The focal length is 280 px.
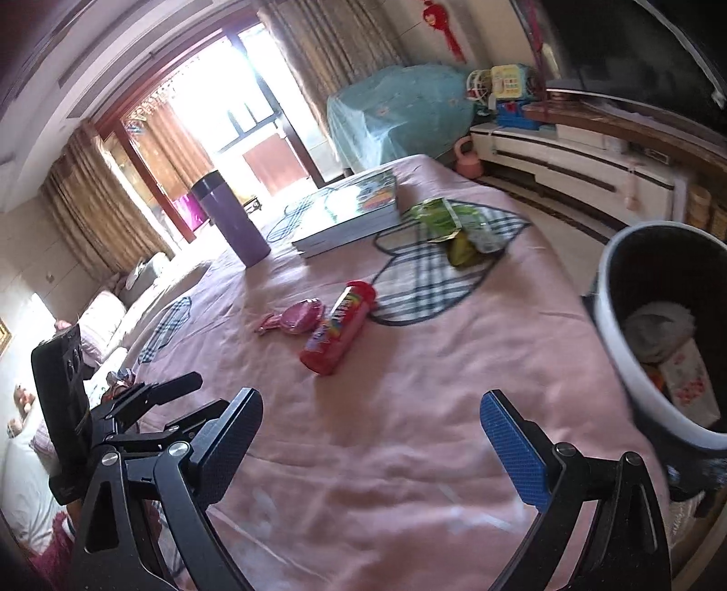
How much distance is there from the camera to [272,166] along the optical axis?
3.121 m

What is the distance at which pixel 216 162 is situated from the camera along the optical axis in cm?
288.5

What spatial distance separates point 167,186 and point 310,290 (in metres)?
3.901

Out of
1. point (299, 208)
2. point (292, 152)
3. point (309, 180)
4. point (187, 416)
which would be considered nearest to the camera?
point (187, 416)

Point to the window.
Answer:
(255, 113)

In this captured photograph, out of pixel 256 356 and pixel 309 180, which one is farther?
pixel 309 180

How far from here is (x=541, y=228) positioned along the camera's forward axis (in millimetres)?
951

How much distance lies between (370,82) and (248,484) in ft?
7.478

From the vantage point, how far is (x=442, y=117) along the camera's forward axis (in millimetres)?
1250

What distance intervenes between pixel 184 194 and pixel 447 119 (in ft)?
11.023

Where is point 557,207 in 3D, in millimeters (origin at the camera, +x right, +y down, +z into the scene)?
(843, -465, 979)

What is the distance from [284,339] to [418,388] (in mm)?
167

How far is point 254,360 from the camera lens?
290 mm

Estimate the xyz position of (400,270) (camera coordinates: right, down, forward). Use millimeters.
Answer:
(33, -43, 287)

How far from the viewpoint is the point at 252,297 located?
39.5 centimetres

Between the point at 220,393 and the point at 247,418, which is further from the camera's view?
the point at 220,393

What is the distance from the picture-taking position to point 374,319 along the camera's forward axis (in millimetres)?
254

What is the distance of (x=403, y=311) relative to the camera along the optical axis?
9.69 inches
